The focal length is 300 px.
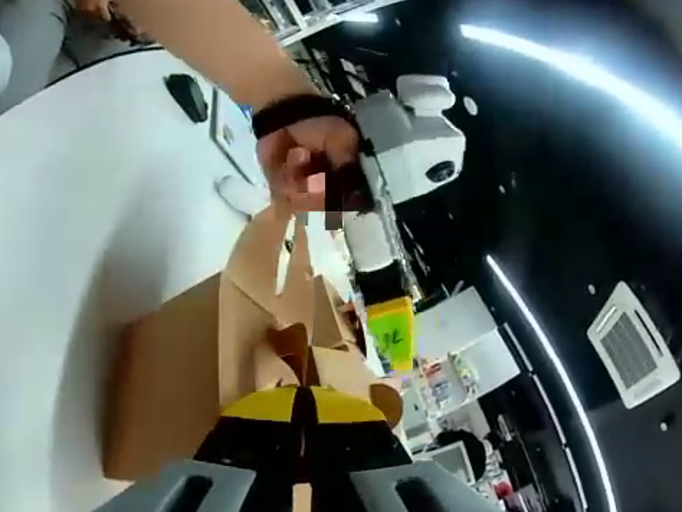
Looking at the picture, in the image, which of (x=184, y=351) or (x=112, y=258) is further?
(x=112, y=258)

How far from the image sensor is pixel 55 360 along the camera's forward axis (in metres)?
0.090

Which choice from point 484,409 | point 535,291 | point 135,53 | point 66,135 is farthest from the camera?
point 484,409

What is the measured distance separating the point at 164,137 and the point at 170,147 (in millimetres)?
16

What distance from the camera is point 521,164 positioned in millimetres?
2577

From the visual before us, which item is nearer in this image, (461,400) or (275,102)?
(275,102)

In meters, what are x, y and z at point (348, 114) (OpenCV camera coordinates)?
(0.007, -0.098, 0.194)

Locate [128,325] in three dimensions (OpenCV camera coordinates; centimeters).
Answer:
(-13.1, 4.6, 15.3)

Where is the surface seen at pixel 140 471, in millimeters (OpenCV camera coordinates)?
(-82, 96, 85)

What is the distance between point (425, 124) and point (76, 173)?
24.5cm

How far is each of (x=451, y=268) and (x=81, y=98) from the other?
553.0cm

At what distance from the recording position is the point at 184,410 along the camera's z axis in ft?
0.311

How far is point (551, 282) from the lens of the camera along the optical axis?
283.0 cm

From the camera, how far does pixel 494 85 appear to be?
2.287 metres

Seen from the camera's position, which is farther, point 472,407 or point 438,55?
point 472,407

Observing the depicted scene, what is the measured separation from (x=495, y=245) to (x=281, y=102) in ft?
13.958

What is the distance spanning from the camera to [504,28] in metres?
1.652

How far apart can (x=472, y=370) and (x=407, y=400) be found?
1266 mm

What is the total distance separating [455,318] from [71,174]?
16.995ft

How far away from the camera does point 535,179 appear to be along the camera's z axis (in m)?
2.456

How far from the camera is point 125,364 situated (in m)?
0.128

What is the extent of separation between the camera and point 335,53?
4581mm

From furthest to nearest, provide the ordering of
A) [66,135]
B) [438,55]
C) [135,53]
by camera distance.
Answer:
1. [438,55]
2. [135,53]
3. [66,135]
